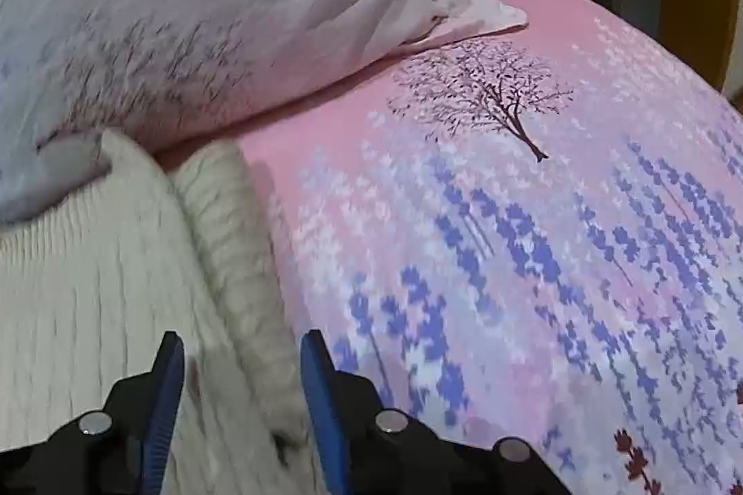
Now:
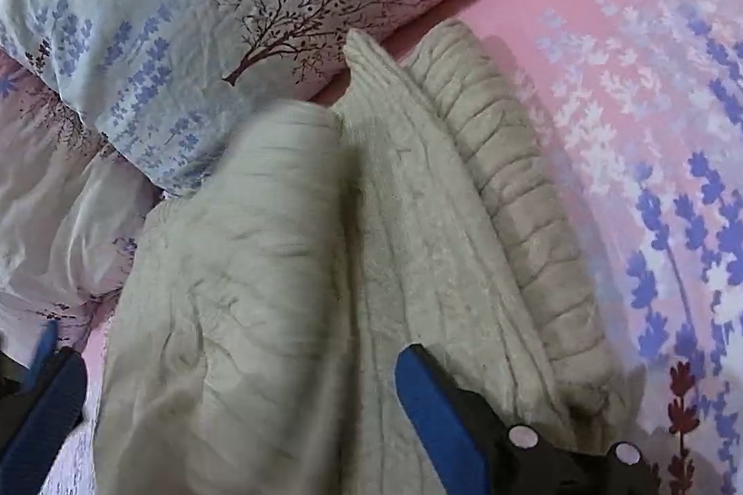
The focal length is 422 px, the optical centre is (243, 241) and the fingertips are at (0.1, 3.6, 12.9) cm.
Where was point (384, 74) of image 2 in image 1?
[144, 176]
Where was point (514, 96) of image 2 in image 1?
[263, 211]
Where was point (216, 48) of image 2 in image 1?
[35, 116]
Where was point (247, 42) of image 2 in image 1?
[61, 118]
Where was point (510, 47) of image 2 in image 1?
[273, 172]
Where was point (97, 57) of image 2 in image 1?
out of view
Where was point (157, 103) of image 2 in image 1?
out of view
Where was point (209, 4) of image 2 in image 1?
[43, 76]
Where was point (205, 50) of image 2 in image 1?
[25, 115]
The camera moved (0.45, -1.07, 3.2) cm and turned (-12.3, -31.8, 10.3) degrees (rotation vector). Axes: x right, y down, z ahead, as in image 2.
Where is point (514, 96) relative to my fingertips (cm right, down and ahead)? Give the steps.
Match in image 1: (263, 211)
Lens distortion: too large to triangulate
Estimated depth ≈ 12.0 cm
Right of the camera ≈ 9.6 cm
Down from the camera ≈ -5.2 cm
Offset = (right, down, depth) − fingertips = (9.6, -5.2, 12.0) − (0.1, 3.6, 12.9) = (9.5, -8.8, -0.9) cm
Between the fingers? no
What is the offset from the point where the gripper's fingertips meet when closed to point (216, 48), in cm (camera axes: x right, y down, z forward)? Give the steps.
Match in image 1: (35, 116)
Lens distortion: too large to triangulate
Estimated depth ≈ 20.4 cm
Right of the camera ≈ -1.4 cm
Down from the camera ≈ -10.2 cm
Offset = (right, down, depth) − fingertips = (-1.4, -10.2, 20.4) − (0.1, 3.6, 12.9) = (-1.5, -13.8, 7.5) cm
Between the fingers? no
